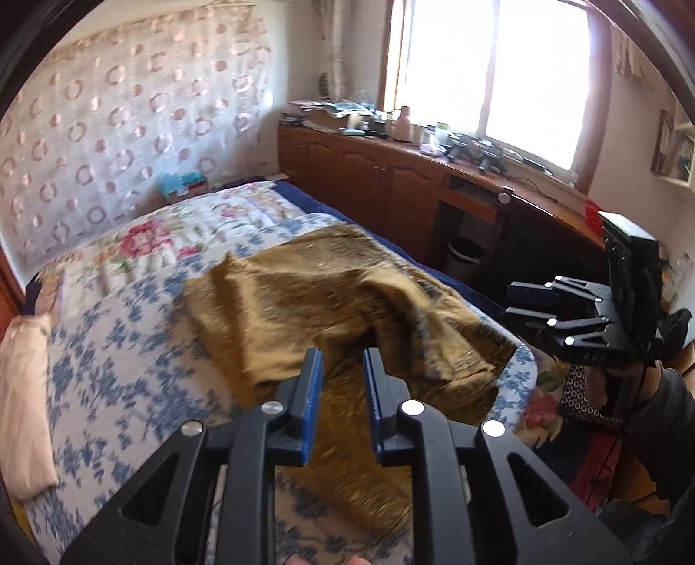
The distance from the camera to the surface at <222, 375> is 25 cm.
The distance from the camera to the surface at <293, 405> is 8 cm.
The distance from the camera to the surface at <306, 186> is 199 cm.
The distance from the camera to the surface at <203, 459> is 6 cm.
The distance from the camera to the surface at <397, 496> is 16 cm.
